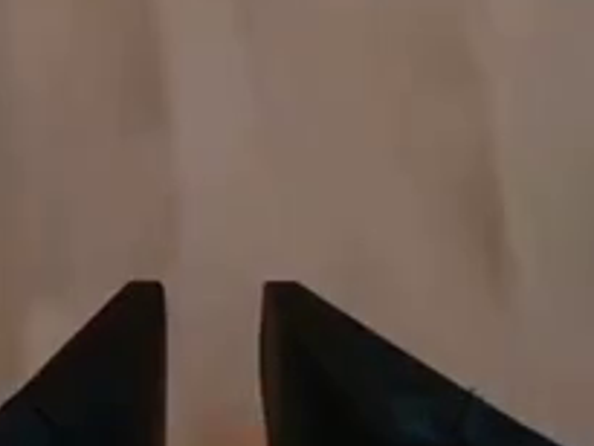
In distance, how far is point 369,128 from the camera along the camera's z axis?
279 millimetres

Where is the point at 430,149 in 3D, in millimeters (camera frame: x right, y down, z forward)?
(37, -22, 283)

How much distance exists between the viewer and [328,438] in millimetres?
84

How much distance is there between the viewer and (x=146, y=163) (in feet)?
0.866

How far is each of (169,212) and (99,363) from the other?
0.185 metres

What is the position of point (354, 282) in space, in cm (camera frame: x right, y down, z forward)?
(1.5, 1.7, 27.4)

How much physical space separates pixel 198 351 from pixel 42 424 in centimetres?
19.5

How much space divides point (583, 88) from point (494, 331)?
78 mm

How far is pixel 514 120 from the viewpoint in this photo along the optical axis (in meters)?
0.289

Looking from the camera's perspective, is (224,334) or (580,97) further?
(580,97)

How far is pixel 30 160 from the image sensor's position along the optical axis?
0.257 metres

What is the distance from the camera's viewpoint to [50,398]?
0.073 metres

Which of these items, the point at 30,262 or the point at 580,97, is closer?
the point at 30,262

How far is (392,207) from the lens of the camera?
0.915ft

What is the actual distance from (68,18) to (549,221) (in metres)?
0.152

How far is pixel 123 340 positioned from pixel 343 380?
0.067 ft

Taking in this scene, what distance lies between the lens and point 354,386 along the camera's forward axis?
81 mm

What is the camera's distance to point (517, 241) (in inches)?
11.26

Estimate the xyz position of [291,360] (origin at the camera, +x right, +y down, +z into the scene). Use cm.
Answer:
(-0.1, 1.3, 9.3)

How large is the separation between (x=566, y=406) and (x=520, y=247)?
4.6 centimetres
